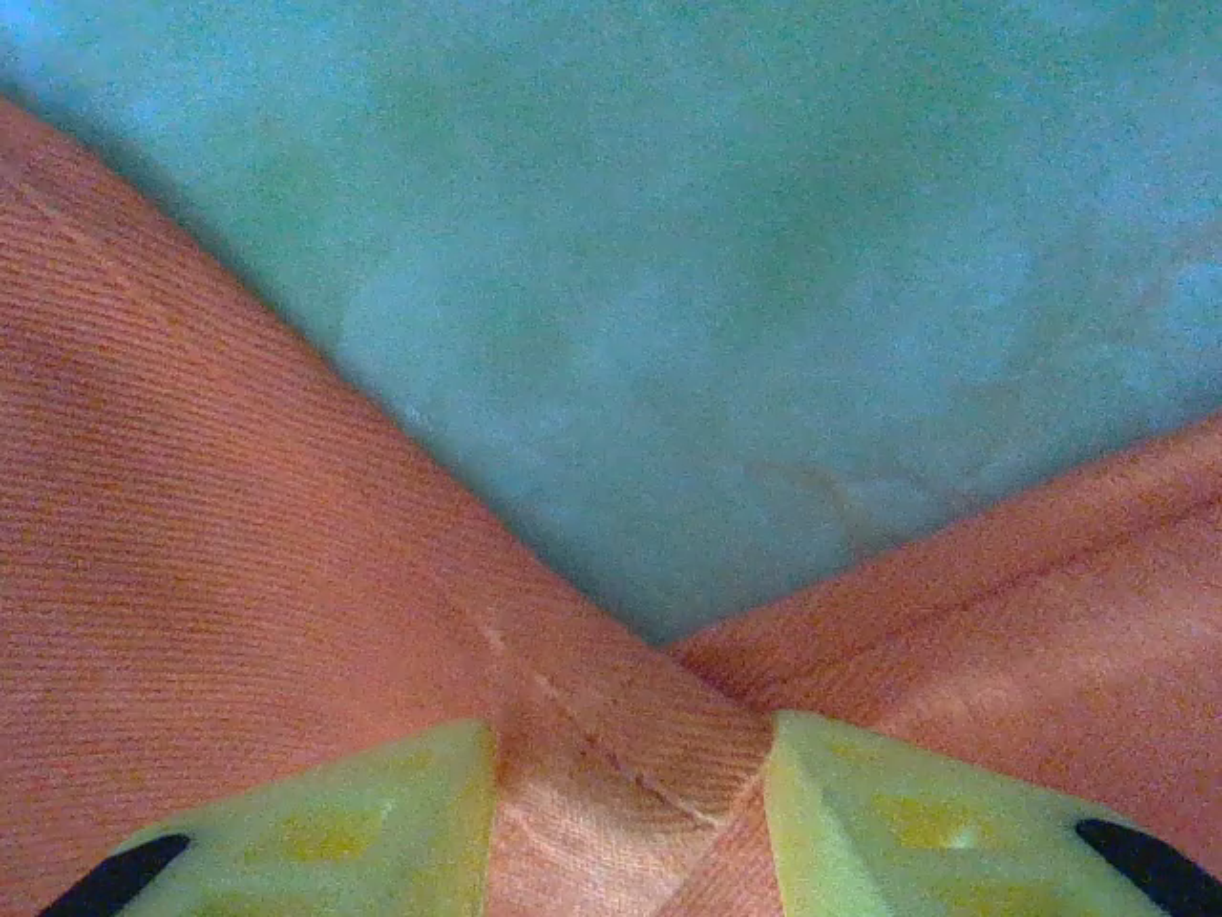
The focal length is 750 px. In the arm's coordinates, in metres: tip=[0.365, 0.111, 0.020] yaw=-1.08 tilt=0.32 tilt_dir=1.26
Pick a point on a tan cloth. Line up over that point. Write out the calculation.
Tan cloth: pixel (252, 591)
Going straight down, the gripper lands at: (630, 751)
Offset right in the image ≈ -0.052 m
Offset up in the image ≈ 0.018 m
Image right, in the arm's axes = (cos(yaw), sin(yaw)) = (cos(-1.08), sin(-1.08)) = (0.471, -0.882)
Image up, in the arm's axes = (-sin(yaw), cos(yaw)) = (0.882, 0.471)
Move = offset right * image right + offset up * image up = -0.052 * (0.471, -0.882) + 0.018 * (0.882, 0.471) = (-0.009, 0.054) m
Target = tip + move = (0.365, 0.111) + (-0.009, 0.054) = (0.356, 0.165) m
Distance to move = sqrt((-0.009)^2 + 0.054^2) = 0.055 m
Lined up to begin with (within 0.02 m)? 0.055 >= 0.02, so no
